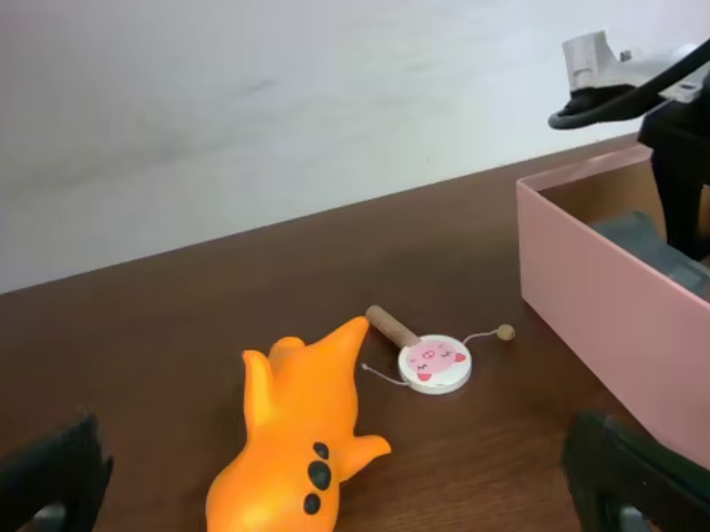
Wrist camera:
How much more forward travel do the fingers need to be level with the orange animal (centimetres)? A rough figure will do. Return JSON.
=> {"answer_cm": 8}
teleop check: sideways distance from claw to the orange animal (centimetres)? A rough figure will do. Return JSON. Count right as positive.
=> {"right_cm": -3}
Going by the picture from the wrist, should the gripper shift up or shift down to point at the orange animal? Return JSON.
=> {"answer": "down"}
